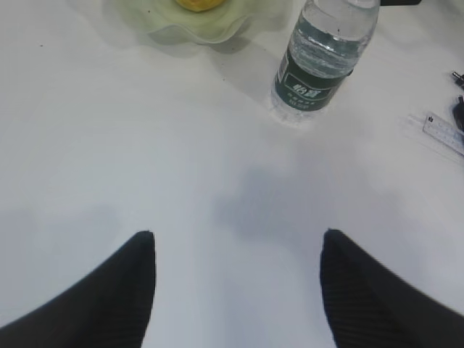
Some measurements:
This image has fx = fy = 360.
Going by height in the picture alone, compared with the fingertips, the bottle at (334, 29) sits higher.
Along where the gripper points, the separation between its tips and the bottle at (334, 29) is 17.8 centimetres.
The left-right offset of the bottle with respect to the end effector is 7.1 centimetres to the right.
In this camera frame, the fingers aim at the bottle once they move up.
